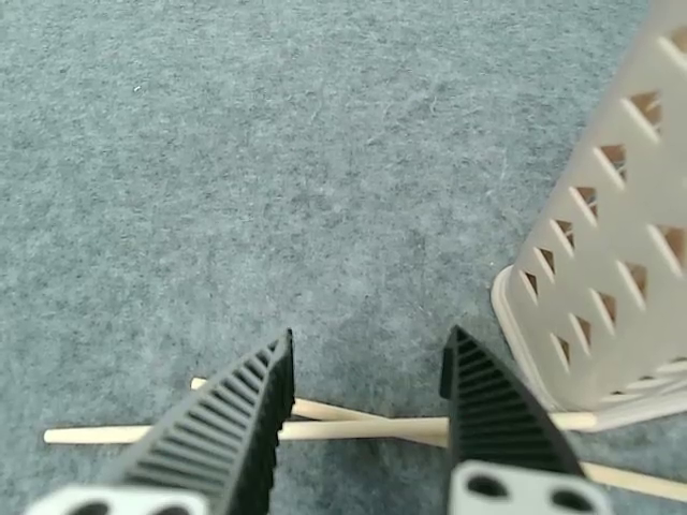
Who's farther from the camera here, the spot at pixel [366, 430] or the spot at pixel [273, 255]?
Farther: the spot at pixel [273, 255]
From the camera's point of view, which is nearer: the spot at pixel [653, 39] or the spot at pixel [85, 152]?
The spot at pixel [653, 39] is closest.
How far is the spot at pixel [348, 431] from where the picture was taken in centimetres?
Around 17 cm.
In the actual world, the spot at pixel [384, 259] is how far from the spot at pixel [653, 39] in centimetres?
It comes to 12 cm.
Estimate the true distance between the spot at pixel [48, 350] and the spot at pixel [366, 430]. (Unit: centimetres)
roughly 12 cm
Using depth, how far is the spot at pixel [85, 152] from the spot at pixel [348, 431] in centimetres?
About 16 cm.
